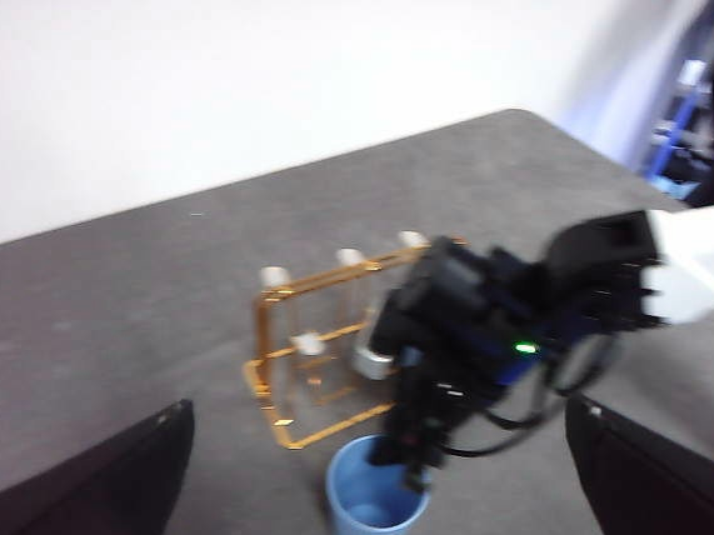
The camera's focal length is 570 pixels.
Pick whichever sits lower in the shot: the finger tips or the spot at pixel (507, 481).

In the shot, the spot at pixel (507, 481) appears lower than the finger tips.

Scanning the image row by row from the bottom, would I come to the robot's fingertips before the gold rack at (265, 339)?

Yes.

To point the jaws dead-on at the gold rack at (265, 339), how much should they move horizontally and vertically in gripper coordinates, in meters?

To line the gripper up with the gold rack at (265, 339) in its own frame, it should move 0.112 m to the left and 0.157 m down.

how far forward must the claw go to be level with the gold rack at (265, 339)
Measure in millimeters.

Roughly 390 mm.

